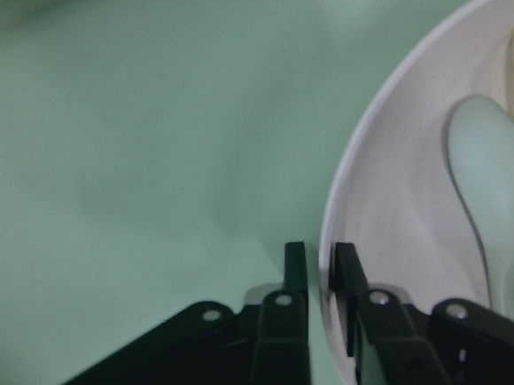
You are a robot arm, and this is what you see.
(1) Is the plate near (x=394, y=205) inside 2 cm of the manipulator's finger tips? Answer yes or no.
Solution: No.
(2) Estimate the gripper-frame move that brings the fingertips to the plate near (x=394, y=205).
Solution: 3.1 cm right, 2.1 cm up, 1.9 cm forward.
